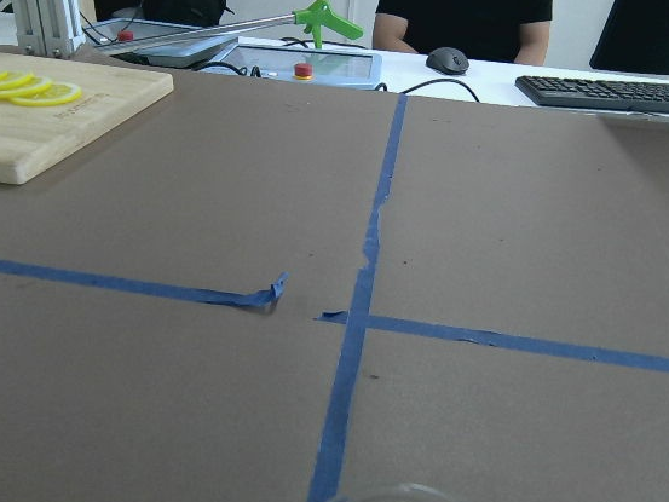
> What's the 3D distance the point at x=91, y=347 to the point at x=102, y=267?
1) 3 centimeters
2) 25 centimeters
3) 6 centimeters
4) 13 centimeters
3
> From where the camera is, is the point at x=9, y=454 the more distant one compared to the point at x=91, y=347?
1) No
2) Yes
1
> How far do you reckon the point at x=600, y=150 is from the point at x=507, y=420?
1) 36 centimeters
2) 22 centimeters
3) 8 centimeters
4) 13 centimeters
1
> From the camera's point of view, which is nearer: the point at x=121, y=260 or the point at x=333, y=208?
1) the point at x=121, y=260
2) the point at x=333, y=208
1
